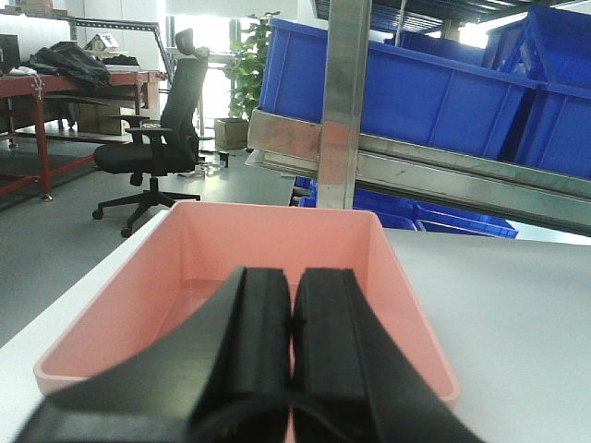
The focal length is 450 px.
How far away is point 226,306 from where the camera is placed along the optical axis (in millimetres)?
91

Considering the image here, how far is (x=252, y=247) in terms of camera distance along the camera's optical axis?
1.730 feet

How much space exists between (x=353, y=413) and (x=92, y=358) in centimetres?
30.7

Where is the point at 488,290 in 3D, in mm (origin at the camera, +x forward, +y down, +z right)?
(577, 112, 256)

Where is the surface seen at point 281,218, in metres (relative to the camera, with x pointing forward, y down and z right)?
(0.514, 0.019, -0.004)

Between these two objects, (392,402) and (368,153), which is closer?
(392,402)

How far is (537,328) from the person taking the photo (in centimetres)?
50.3

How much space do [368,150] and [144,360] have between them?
71.1cm

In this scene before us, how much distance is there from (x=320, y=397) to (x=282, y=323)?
0.02m

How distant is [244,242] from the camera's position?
52.5 cm

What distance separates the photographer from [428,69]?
81.0 cm

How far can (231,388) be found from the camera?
0.236ft

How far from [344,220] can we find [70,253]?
2315mm

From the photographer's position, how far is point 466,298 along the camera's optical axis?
1.810ft

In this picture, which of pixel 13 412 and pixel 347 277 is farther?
pixel 13 412

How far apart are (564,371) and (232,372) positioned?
475mm

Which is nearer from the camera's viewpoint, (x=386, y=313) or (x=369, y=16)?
(x=386, y=313)

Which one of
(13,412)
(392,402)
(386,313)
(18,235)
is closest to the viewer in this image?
(392,402)

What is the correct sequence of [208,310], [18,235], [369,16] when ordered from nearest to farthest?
[208,310] → [369,16] → [18,235]

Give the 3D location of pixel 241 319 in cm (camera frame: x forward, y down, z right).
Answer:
(9.0, 2.3, -0.8)

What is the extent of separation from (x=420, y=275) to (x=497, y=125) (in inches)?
13.90

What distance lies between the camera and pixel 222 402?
2.68 inches

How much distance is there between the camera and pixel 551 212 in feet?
2.64
